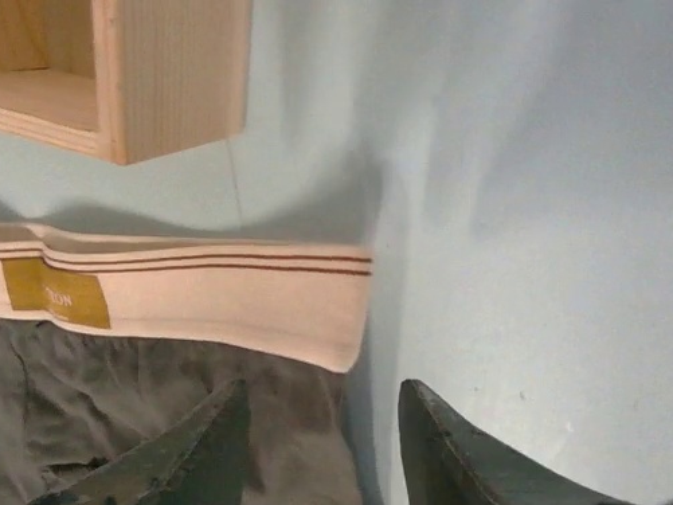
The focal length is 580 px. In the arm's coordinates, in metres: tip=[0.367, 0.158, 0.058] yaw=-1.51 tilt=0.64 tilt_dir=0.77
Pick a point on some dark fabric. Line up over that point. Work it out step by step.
Dark fabric: at (14, 402)
Where the gripper would land: (385, 327)
Offset right in the picture ≈ -0.191 m
Offset up in the picture ≈ -0.075 m
Picture right, in the arm's axes = (cos(yaw), sin(yaw)) = (cos(-1.51), sin(-1.51)) = (0.061, -0.998)
Picture up, in the arm's axes = (-sin(yaw), cos(yaw)) = (0.998, 0.061)
Move = offset right * picture right + offset up * picture up = -0.191 * (0.061, -0.998) + (-0.075) * (0.998, 0.061) = (-0.087, 0.186) m
Goal = tip + move = (0.367, 0.158) + (-0.087, 0.186) = (0.280, 0.344) m
Distance to move = sqrt((-0.087)^2 + 0.186^2) = 0.205 m
Lined up already (within 0.02 m)? 0.205 >= 0.02, so no
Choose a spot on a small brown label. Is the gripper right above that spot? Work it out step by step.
Small brown label: at (50, 289)
Where the gripper would land: (385, 327)
Offset right in the picture ≈ -0.138 m
Offset up in the picture ≈ -0.005 m (as if seen from straight overhead; perspective puts the point's pixel above the landing spot)
Picture right, in the arm's axes = (cos(yaw), sin(yaw)) = (cos(-1.51), sin(-1.51)) = (0.061, -0.998)
Picture up, in the arm's axes = (-sin(yaw), cos(yaw)) = (0.998, 0.061)
Move = offset right * picture right + offset up * picture up = -0.138 * (0.061, -0.998) + (-0.005) * (0.998, 0.061) = (-0.013, 0.137) m
Goal = tip + move = (0.367, 0.158) + (-0.013, 0.137) = (0.354, 0.295) m
Distance to move = sqrt((-0.013)^2 + 0.137^2) = 0.138 m
Lined up (within 0.02 m)? 0.138 >= 0.02, so no
